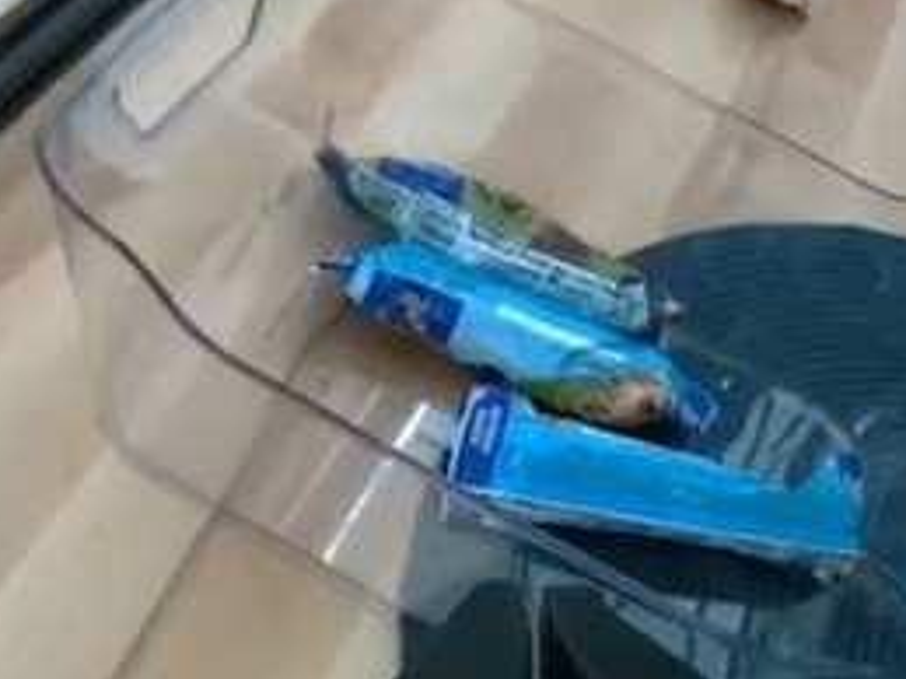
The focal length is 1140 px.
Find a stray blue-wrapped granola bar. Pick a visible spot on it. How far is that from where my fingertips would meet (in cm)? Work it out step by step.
Where the fingertips would meet: at (535, 633), depth ≈ 11.0 cm
Stray blue-wrapped granola bar: at (564, 474), depth ≈ 32.9 cm
Forward = object depth − fingertip depth = 32.9 − 11.0 = 21.9 cm
Right of the fingertips ≈ 2.9 cm
Down from the fingertips ≈ -0.8 cm
Total distance = √(forward² + right² + down²) = √(21.9² + 2.9² + (-0.8)²) = 22.1 cm
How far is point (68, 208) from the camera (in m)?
0.366
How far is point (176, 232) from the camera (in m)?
0.374
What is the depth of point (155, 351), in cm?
34.9
